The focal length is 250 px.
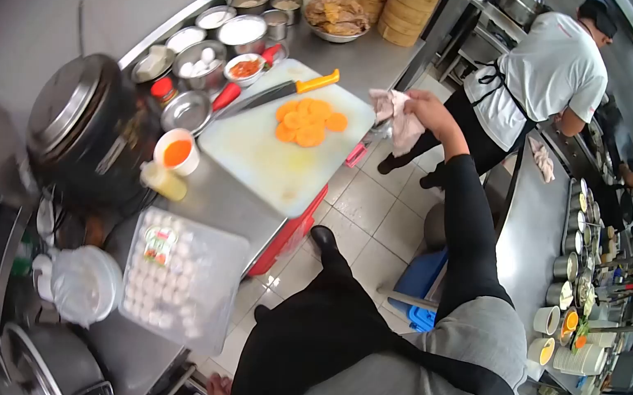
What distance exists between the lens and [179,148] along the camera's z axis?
23.29 inches

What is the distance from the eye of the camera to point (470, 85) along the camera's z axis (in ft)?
2.501

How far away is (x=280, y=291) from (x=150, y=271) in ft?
3.203

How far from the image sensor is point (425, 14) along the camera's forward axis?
24.93 inches

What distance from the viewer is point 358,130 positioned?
0.660 meters

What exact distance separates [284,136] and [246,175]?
0.451ft

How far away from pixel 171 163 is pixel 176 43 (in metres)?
0.416

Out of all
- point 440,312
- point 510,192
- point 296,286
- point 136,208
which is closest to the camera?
point 440,312

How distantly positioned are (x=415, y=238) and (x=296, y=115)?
119.2 cm

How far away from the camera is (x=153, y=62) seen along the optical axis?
557mm

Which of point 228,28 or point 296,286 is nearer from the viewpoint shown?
point 228,28

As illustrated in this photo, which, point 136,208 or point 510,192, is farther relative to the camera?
point 510,192

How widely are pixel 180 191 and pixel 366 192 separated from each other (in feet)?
3.840

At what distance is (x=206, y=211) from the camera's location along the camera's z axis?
599 mm

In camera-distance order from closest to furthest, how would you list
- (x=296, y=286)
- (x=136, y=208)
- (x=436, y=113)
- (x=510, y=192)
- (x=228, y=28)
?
(x=436, y=113), (x=136, y=208), (x=228, y=28), (x=510, y=192), (x=296, y=286)

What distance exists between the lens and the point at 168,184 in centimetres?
50.9

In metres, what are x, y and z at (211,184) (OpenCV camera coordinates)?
(-0.264, -0.033, 0.603)

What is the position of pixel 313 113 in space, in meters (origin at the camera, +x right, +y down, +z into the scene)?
(-0.007, -0.222, 0.646)

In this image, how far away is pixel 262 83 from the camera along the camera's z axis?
26.29 inches

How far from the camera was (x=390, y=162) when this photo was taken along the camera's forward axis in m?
1.487

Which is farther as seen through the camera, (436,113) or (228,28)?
(228,28)

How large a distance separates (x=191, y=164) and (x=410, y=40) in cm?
87.7

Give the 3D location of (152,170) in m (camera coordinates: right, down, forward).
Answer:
(-0.345, -0.056, 0.452)
